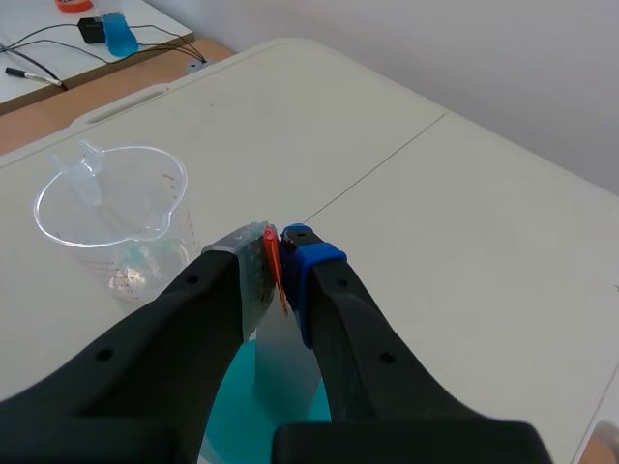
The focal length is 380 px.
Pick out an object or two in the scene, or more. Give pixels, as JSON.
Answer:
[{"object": "blue liquid", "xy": [233, 397]}]

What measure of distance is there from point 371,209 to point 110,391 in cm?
31.6

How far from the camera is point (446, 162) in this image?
1.320 ft

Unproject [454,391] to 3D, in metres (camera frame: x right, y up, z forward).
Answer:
(0.096, -0.112, 0.260)

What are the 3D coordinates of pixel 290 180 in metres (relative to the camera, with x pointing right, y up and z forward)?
(-0.024, 0.049, 0.377)

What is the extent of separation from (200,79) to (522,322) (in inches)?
17.32

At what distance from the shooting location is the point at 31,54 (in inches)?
34.06

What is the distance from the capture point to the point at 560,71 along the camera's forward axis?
0.472 metres

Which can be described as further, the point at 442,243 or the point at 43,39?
the point at 43,39

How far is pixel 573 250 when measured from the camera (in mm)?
340

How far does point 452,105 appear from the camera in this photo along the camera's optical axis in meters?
0.607

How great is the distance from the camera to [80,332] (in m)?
0.273

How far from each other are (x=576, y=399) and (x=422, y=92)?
0.508 metres

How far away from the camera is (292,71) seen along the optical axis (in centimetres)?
49.5

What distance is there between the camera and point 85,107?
0.780 metres

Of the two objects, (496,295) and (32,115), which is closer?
(496,295)

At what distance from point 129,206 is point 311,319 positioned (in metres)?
0.258

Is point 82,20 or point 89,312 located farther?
point 82,20
